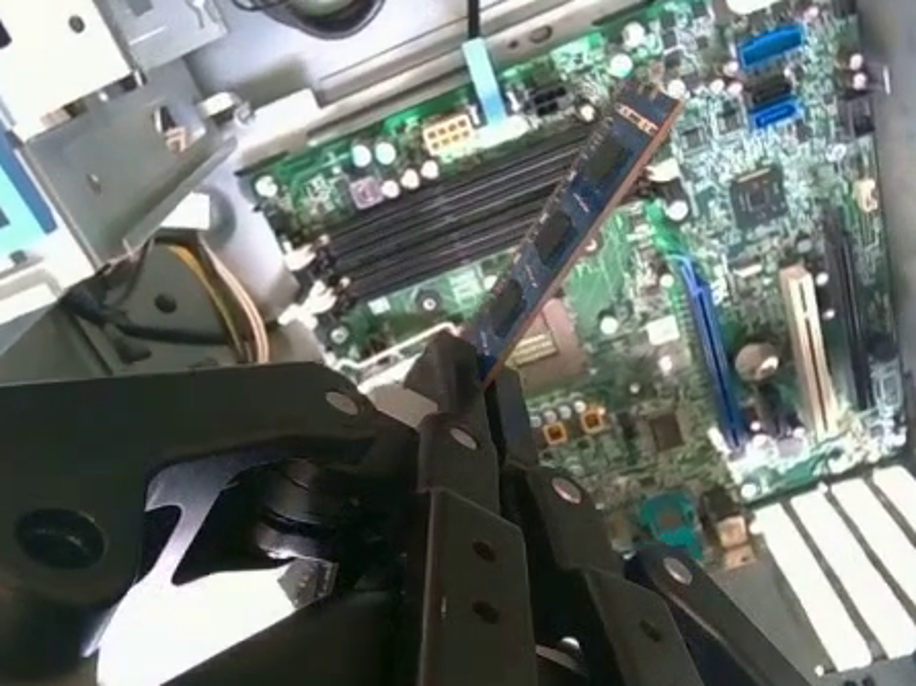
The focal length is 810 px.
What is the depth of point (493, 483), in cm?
11.4
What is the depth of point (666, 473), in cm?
40.9
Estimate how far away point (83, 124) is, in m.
0.221
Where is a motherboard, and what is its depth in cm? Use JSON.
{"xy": [711, 364], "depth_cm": 36.9}
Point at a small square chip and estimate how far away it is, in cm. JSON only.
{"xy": [760, 189], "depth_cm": 33.8}
